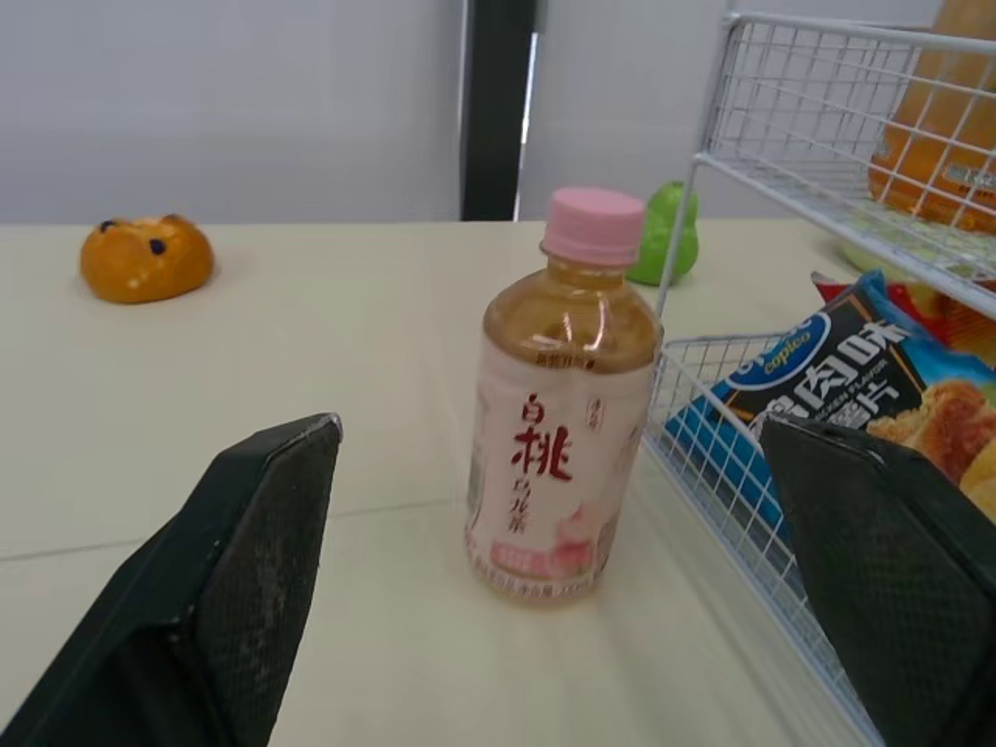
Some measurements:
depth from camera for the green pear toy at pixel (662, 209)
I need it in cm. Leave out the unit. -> 49.4
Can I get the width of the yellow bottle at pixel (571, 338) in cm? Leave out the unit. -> 5.7
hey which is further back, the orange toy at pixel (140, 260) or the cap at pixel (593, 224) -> orange toy
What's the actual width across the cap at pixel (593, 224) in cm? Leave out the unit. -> 2.8
